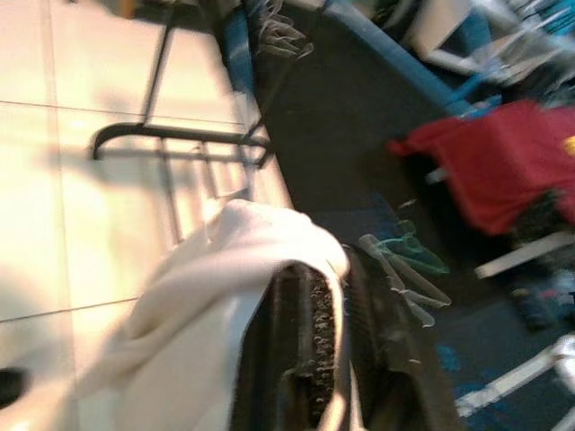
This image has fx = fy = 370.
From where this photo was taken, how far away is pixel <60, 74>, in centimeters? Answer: 102.7 cm.
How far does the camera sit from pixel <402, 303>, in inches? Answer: Estimated at 3.3 in.
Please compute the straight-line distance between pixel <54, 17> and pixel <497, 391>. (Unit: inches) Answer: Around 71.2 in, point to point.
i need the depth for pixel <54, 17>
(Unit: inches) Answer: Somewhere near 43.5 in.
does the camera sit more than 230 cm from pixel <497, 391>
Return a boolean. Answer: False
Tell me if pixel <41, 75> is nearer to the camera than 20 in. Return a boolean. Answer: False
